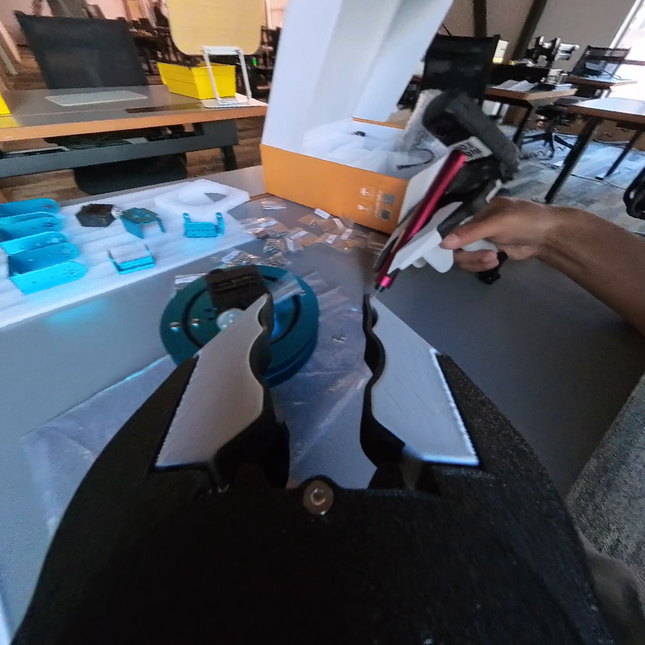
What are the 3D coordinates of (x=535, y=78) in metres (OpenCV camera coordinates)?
(1.589, -1.822, 2.020)

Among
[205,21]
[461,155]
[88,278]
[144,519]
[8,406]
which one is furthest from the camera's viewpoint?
[205,21]

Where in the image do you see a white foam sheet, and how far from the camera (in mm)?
[87,286], 330 mm

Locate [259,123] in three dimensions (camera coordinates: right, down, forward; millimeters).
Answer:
(-914, -2874, 3907)

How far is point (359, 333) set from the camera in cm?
29.9

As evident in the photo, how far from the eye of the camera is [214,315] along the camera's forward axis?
20.8 centimetres

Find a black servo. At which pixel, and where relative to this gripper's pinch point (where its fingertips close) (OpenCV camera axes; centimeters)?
[233,284], offset (-6.4, -1.3, 4.2)

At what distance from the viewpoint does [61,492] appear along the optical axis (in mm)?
188

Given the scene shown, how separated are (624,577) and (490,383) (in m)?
0.283

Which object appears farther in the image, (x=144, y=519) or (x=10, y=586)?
(x=10, y=586)

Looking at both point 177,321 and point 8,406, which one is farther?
point 8,406

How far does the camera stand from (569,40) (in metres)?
4.086

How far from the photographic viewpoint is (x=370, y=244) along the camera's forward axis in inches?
16.49

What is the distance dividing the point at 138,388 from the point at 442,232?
1.072 feet

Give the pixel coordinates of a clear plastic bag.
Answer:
(324, 377)

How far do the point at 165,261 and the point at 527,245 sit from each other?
0.458 metres

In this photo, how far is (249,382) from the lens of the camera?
0.266 feet

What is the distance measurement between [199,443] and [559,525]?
3.00 inches

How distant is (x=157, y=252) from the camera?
1.265 ft

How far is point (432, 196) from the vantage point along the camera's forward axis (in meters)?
0.292

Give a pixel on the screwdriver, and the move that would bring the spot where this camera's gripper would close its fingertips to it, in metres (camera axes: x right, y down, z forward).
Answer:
(422, 223), offset (0.109, -0.094, 0.144)
